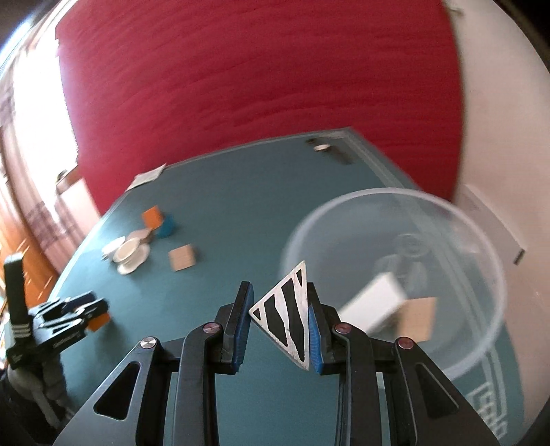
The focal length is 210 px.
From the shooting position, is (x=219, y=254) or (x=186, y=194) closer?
(x=219, y=254)

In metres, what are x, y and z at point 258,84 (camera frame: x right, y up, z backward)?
(-0.050, 0.444, -0.521)

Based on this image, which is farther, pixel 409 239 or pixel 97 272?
pixel 97 272

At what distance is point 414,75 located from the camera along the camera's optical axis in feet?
1.408

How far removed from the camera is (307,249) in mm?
211

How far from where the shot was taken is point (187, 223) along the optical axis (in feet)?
1.121

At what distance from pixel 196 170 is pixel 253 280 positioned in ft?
1.424

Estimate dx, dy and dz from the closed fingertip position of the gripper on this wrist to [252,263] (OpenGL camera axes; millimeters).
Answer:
(-28, 0, -113)

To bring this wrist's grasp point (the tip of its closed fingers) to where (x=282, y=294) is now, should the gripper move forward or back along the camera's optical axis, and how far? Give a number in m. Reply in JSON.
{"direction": "back", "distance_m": 0.030}

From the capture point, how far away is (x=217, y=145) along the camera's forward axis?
646mm

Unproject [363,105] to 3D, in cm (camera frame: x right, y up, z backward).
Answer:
(27.6, 39.6, -53.2)

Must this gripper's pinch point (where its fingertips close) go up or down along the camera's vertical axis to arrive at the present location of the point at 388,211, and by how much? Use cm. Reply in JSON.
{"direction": "up", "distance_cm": 6.3}

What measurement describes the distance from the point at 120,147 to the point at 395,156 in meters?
1.044

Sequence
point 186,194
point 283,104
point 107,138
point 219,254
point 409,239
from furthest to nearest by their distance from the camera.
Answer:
point 107,138
point 283,104
point 186,194
point 219,254
point 409,239

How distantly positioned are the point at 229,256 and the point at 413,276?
21.4cm

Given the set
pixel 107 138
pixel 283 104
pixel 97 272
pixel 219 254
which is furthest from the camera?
pixel 107 138

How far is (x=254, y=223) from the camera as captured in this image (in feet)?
0.983

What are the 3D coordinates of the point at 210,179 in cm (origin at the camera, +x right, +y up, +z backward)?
(-14.9, 12.0, -46.2)

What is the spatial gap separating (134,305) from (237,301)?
21.7 cm

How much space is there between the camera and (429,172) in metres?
0.638

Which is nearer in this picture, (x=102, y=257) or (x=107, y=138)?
(x=102, y=257)

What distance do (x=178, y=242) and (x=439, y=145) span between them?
88.1 cm

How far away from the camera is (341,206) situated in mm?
240

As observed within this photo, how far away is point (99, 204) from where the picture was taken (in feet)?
2.651

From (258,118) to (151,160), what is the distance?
433 millimetres

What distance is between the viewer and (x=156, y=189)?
0.513 meters

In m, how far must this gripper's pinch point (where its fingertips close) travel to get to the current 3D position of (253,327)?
0.075
